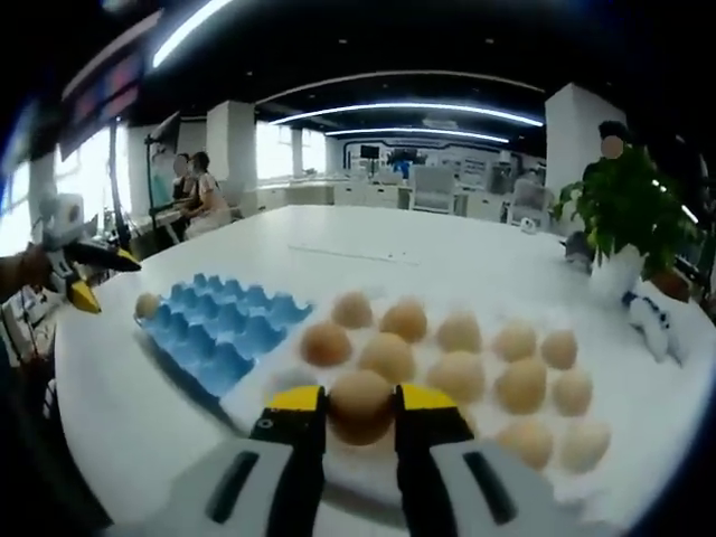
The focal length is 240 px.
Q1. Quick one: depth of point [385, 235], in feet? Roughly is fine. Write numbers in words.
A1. two feet

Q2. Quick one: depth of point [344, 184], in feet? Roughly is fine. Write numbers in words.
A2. nine feet

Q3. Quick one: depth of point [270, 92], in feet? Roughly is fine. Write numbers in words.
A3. ten feet

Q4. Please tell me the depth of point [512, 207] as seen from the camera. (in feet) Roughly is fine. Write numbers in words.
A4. seven feet

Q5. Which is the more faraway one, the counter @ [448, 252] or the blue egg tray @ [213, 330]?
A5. the counter

